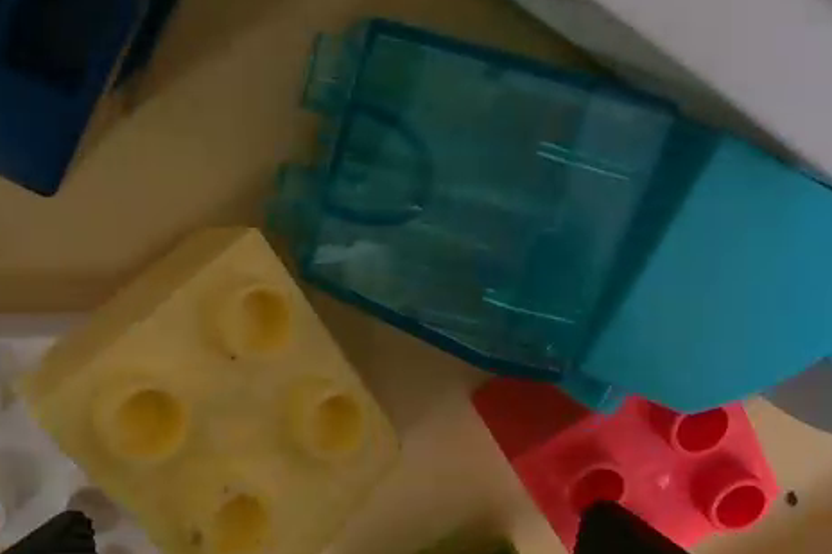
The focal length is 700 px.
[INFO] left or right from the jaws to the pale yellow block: Left
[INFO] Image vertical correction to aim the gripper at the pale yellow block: Up
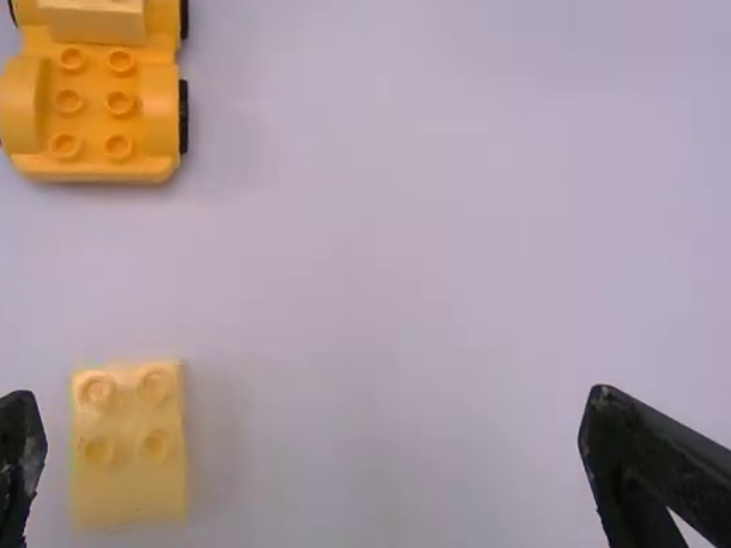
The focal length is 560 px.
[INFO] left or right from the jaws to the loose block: Left
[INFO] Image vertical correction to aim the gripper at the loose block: Down
